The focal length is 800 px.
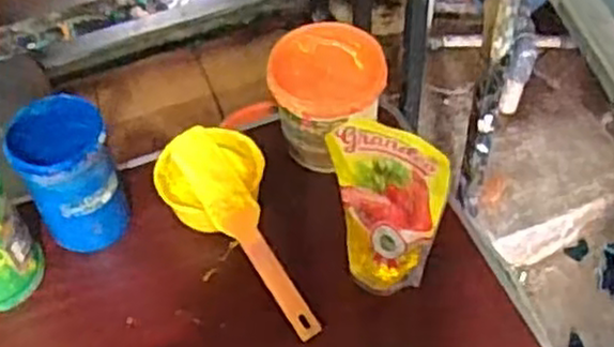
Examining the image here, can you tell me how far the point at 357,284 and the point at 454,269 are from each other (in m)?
0.103

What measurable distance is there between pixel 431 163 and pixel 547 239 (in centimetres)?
96.1

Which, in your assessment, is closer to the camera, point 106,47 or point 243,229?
point 243,229

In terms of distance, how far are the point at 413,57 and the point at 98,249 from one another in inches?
25.65

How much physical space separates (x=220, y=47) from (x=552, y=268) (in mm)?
877

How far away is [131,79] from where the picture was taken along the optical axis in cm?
180.6

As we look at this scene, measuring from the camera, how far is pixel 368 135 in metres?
0.720

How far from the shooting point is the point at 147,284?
0.860 m

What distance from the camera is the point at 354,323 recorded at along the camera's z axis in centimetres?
80.7

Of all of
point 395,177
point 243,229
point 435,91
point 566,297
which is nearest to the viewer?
point 395,177

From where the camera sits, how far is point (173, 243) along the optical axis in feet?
2.912

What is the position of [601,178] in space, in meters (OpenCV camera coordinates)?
(0.573, 0.009, 1.561)

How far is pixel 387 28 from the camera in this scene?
1.662 metres

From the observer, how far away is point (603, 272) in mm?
1594

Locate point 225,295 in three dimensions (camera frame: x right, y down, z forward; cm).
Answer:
(-8.6, 12.8, 84.2)

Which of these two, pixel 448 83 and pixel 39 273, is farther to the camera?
pixel 448 83

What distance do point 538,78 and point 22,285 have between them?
1.197 metres

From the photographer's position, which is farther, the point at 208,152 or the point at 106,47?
the point at 106,47

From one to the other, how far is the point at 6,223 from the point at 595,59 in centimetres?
61.5

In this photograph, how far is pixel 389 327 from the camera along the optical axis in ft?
2.641

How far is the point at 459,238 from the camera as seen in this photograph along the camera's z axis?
0.863 meters

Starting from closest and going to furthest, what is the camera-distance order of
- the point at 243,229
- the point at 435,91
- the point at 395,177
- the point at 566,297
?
1. the point at 395,177
2. the point at 243,229
3. the point at 566,297
4. the point at 435,91

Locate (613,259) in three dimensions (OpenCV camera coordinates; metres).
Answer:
(0.612, 0.172, 1.602)
